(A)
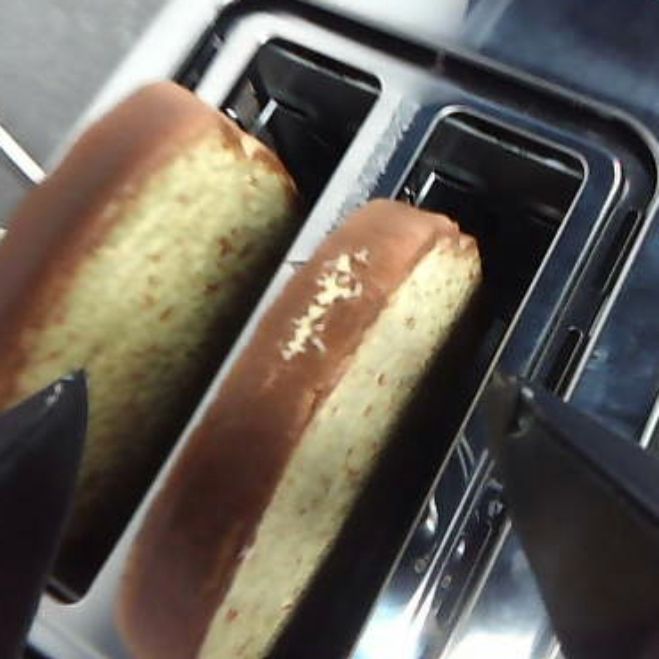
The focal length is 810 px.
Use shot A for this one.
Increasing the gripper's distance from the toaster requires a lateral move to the left.
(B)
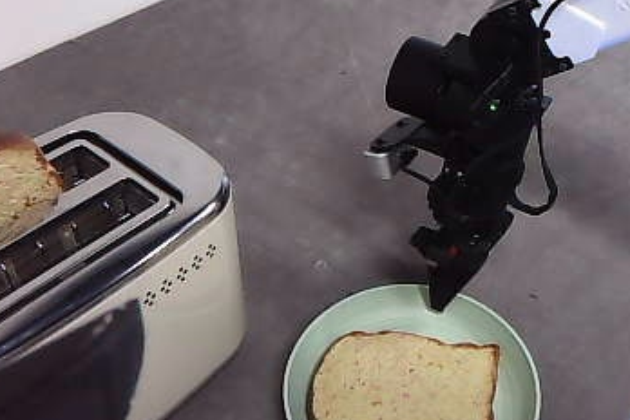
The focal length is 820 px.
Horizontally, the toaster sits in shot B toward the left.
